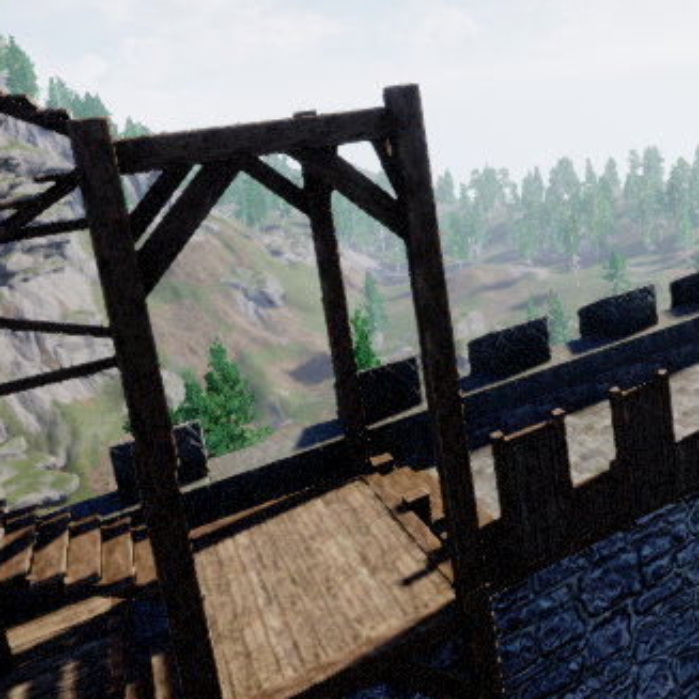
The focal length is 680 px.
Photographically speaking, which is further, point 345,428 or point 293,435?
point 293,435

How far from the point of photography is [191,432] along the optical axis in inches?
479

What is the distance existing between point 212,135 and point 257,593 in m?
6.12

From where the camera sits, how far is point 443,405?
25.5 feet

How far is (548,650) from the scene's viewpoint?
1076cm

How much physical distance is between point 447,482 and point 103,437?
267ft

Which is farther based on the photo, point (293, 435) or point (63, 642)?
point (293, 435)

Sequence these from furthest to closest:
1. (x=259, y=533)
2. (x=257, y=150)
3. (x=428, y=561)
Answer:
(x=259, y=533)
(x=428, y=561)
(x=257, y=150)

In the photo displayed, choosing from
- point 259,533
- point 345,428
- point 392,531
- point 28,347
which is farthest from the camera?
point 28,347

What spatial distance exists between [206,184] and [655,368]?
1190 centimetres

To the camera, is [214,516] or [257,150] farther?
[214,516]

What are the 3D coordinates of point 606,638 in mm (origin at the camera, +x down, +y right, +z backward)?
(4388, 4034, -11132)

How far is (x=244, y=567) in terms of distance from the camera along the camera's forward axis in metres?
10.5

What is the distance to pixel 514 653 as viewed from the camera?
10.5 metres

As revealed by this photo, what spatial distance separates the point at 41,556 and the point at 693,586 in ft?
31.9

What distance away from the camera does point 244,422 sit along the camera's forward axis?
5228 centimetres

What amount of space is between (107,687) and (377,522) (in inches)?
148

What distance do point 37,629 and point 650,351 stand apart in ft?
39.5

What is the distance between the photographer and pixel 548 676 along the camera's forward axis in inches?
428

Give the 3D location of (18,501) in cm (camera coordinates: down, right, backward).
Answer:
(1284, -2946, -7212)

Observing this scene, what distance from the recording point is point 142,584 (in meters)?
9.64

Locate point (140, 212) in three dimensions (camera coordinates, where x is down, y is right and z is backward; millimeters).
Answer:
(-1993, -2906, -10059)

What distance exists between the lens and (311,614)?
30.2ft
